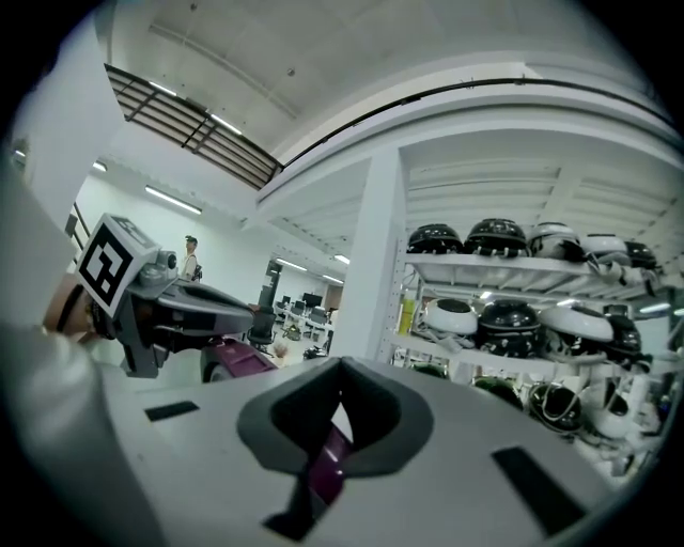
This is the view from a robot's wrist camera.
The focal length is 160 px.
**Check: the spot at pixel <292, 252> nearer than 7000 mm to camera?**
Yes.

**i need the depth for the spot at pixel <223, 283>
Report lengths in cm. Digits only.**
314.8

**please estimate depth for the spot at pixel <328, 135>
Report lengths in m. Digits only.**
2.030

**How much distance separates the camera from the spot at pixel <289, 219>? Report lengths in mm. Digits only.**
2923

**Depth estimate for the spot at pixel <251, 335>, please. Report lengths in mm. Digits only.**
3028

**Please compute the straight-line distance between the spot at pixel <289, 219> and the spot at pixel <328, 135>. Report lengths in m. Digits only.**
1.636

